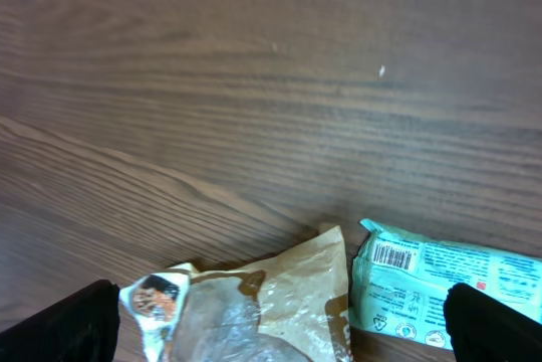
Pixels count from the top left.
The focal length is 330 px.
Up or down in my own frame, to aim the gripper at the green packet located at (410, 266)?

Shift down.

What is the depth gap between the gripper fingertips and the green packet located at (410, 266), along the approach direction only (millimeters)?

Estimated 105mm.

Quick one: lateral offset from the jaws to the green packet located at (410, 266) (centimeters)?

Around 8.1cm to the right.

